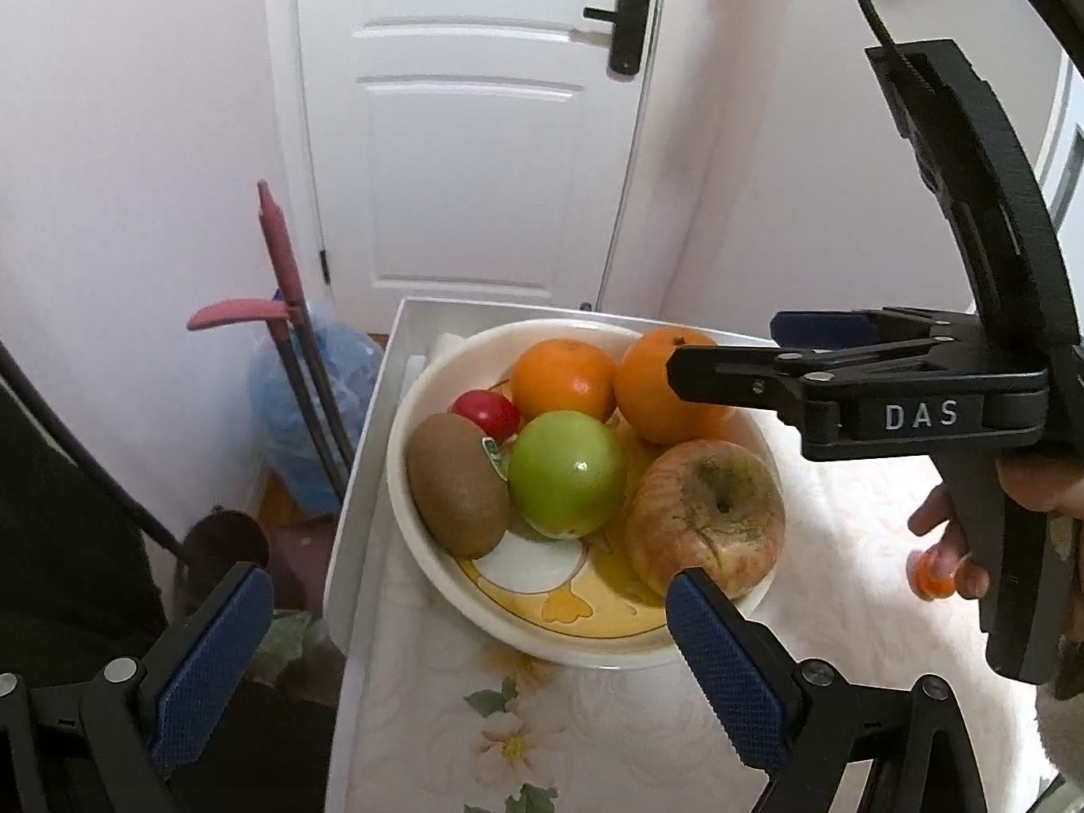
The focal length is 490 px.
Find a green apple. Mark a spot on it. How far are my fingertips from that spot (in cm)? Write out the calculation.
Where the fingertips would meet: pixel (471, 559), depth ~ 13.1 cm
Green apple: pixel (566, 475), depth ~ 19.1 cm
Forward = object depth - fingertip depth = 19.1 - 13.1 = 6.0 cm
Right of the fingertips ~ 3.8 cm
Down from the fingertips ~ -1.8 cm
Distance = sqrt(forward**2 + right**2 + down**2) = sqrt(6.0**2 + 3.8**2 + (-1.8)**2) = 7.3 cm
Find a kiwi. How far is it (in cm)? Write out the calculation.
Position in the image: (456, 494)
Edges: (423, 420), (488, 553)
Apparent size = sqrt((488 - 423)**2 + (553 - 420)**2) = 148 px
Real size ~ 6.4 cm
Distance from the camera = focal length * real size / apparent size = 490 * 6.4 / 148 = 21.2 cm
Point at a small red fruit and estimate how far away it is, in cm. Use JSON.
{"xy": [487, 413], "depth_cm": 23.6}
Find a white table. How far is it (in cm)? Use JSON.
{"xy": [365, 502], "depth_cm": 20.9}
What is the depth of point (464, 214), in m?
1.085
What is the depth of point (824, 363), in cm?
11.2
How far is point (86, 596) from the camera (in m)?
0.283
